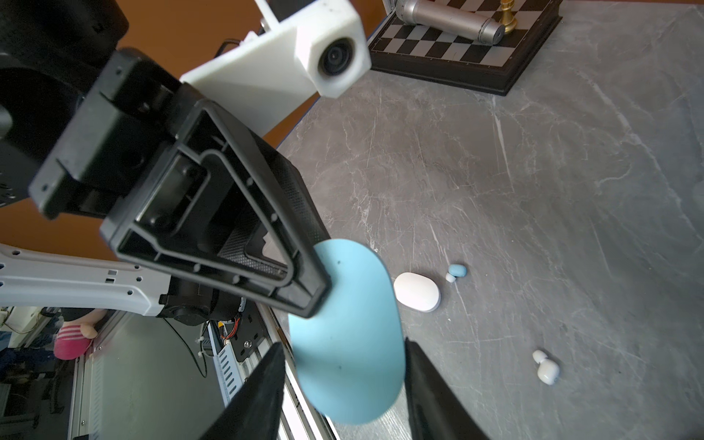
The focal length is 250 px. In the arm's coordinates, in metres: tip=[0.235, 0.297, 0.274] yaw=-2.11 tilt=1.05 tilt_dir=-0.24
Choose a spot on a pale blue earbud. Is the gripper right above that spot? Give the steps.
Pale blue earbud: pixel (456, 271)
Where the gripper would land: (346, 355)
Gap right in the image ≈ 0.031 m
Gap up in the image ≈ 0.096 m
Image right, in the arm's axes = (cos(yaw), sin(yaw)) = (cos(-2.11), sin(-2.11)) = (-0.513, -0.858)
Image up, in the arm's axes = (-sin(yaw), cos(yaw)) = (0.858, -0.513)
Move = gap right × image right + gap up × image up = 0.031 × (-0.513, -0.858) + 0.096 × (0.858, -0.513) = (0.066, -0.076) m
Goal = tip + move = (0.235, 0.297) + (0.066, -0.076) = (0.301, 0.221) m
Distance to move = √(0.066² + (-0.076)²) = 0.101 m
Lined up (within 0.02 m)? 0.101 ≥ 0.02, so no
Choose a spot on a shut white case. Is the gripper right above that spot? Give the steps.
Shut white case: pixel (416, 292)
Where the gripper would land: (346, 355)
Gap right in the image ≈ -0.019 m, after correcting for the viewing angle (in raw pixels, the point is right of the landing spot)
Gap up in the image ≈ 0.073 m
Image right, in the arm's axes = (cos(yaw), sin(yaw)) = (cos(-2.11), sin(-2.11)) = (-0.513, -0.858)
Image up, in the arm's axes = (-sin(yaw), cos(yaw)) = (0.858, -0.513)
Move = gap right × image right + gap up × image up = -0.019 × (-0.513, -0.858) + 0.073 × (0.858, -0.513) = (0.072, -0.021) m
Goal = tip + move = (0.235, 0.297) + (0.072, -0.021) = (0.307, 0.276) m
Distance to move = √(0.072² + (-0.021)²) = 0.075 m
Lined up (within 0.02 m)? 0.075 ≥ 0.02, so no
